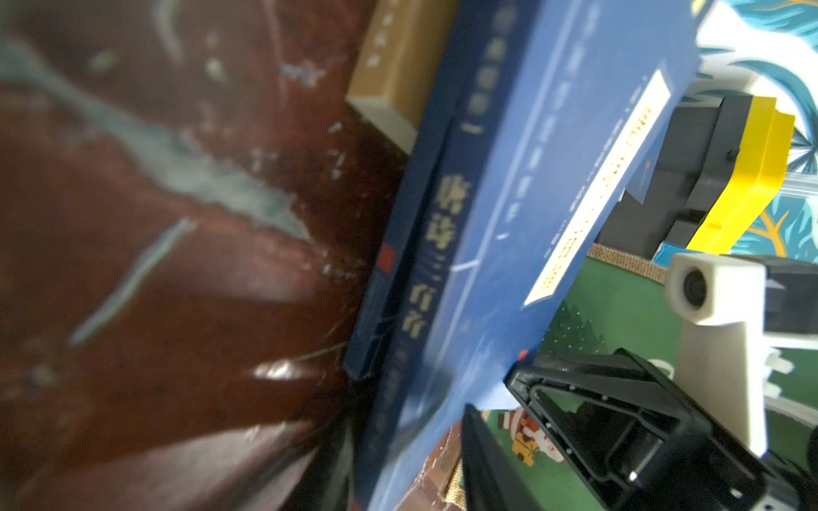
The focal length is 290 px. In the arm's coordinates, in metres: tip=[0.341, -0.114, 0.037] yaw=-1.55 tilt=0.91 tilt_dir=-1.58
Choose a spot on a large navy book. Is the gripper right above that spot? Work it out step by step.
Large navy book: pixel (580, 71)
Spot straight below the gripper: (408, 416)
Gap right in the picture: about 0.026 m
Gap up in the picture: about 0.092 m
Picture right, in the arm's axes = (cos(yaw), sin(yaw)) = (cos(-1.55), sin(-1.55)) = (0.021, -1.000)
Picture up, in the arm's axes = (-sin(yaw), cos(yaw)) = (1.000, 0.021)
Move = gap right * picture right + gap up * picture up = 0.026 * (0.021, -1.000) + 0.092 * (1.000, 0.021) = (0.093, -0.024) m
New position = tip + move = (0.341, -0.114) + (0.093, -0.024) = (0.434, -0.138) m
Distance to move = sqrt(0.093^2 + (-0.024)^2) = 0.096 m
Lined up (within 0.02 m)? 0.096 >= 0.02, so no
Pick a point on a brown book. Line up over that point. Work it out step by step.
Brown book: pixel (407, 34)
Spot straight below the gripper: (408, 416)
Gap right in the picture: about 0.007 m
Gap up in the picture: about 0.099 m
Picture right, in the arm's axes = (cos(yaw), sin(yaw)) = (cos(-1.55), sin(-1.55)) = (0.021, -1.000)
Picture up, in the arm's axes = (-sin(yaw), cos(yaw)) = (1.000, 0.021)
Move = gap right * picture right + gap up * picture up = 0.007 * (0.021, -1.000) + 0.099 * (1.000, 0.021) = (0.099, -0.005) m
New position = tip + move = (0.341, -0.114) + (0.099, -0.005) = (0.440, -0.119) m
Distance to move = sqrt(0.099^2 + (-0.005)^2) = 0.099 m
Already lined up (within 0.02 m)? 0.099 >= 0.02, so no
